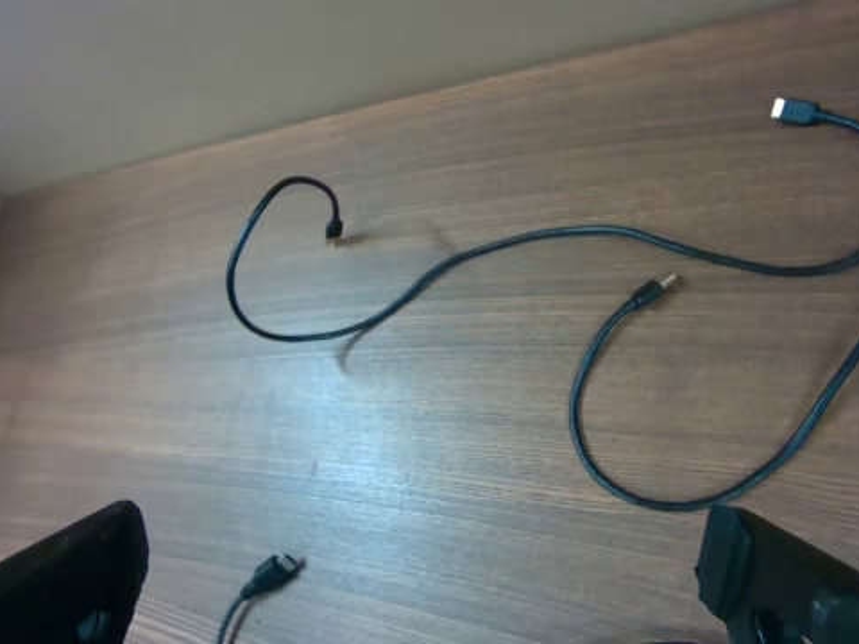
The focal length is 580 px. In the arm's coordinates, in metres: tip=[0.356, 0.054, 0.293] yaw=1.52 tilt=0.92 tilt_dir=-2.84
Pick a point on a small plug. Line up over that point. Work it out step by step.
Small plug: at (795, 113)
Going straight down, the gripper lands at: (640, 564)
Gap right in the picture ~ 0.143 m
Gap up in the picture ~ 0.289 m
Picture right, in the arm's axes = (cos(yaw), sin(yaw)) = (cos(1.52), sin(1.52)) = (0.051, 0.999)
Picture up, in the arm's axes = (-sin(yaw), cos(yaw)) = (-0.999, 0.051)
Move = gap right * picture right + gap up * picture up = 0.143 * (0.051, 0.999) + 0.289 * (-0.999, 0.051) = (-0.281, 0.158) m
New position = tip + move = (0.356, 0.054) + (-0.281, 0.158) = (0.075, 0.212) m
Distance to move = sqrt((-0.281)**2 + 0.158**2) = 0.322 m
Lined up before the move (within 0.02 m)? 0.322 >= 0.02, so no
